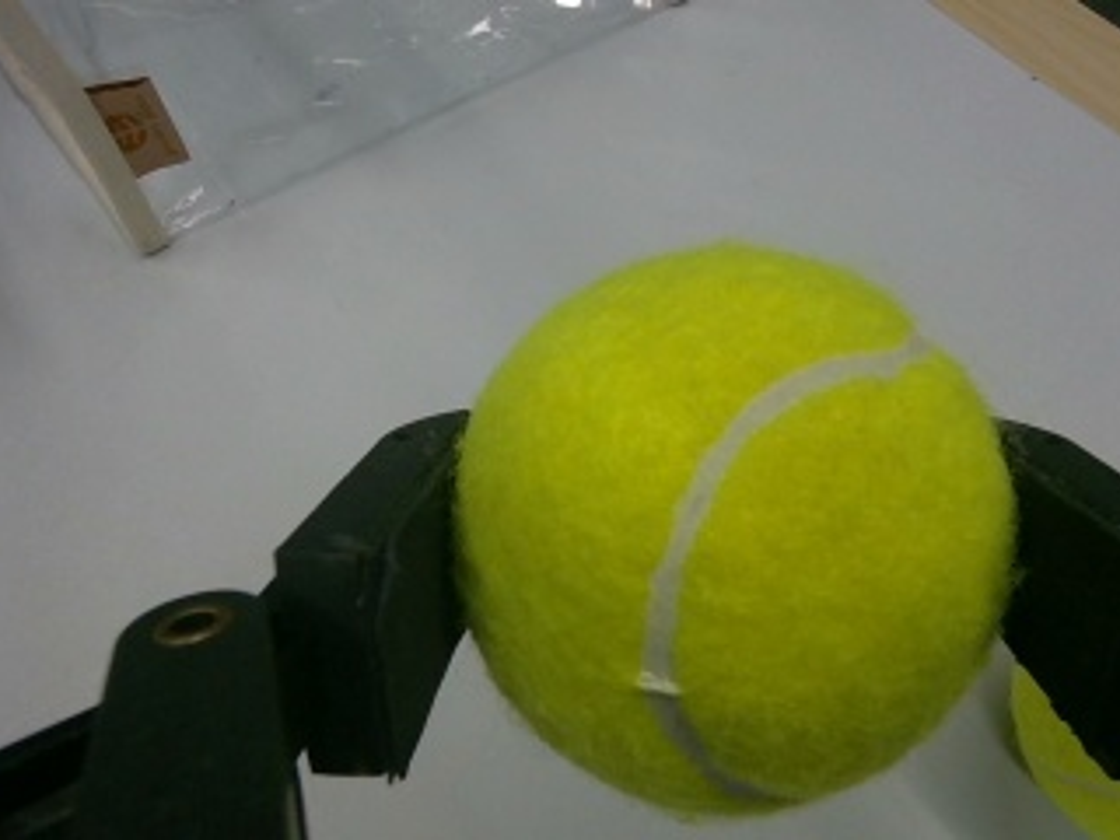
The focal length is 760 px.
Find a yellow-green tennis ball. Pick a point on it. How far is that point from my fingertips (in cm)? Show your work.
Where the fingertips would meet: at (713, 463), depth ≈ 11.2 cm
Yellow-green tennis ball: at (733, 509), depth ≈ 6.9 cm
Ahead = object depth − fingertip depth = 6.9 − 11.2 = -4.3 cm
Right of the fingertips ≈ -0.2 cm
Down from the fingertips ≈ 0.2 cm
Distance = √(ahead² + right² + down²) = √((-4.3)² + (-0.2)² + 0.2²) = 4.3 cm
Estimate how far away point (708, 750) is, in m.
0.073
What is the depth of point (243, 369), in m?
0.246
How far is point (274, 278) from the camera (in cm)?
26.3
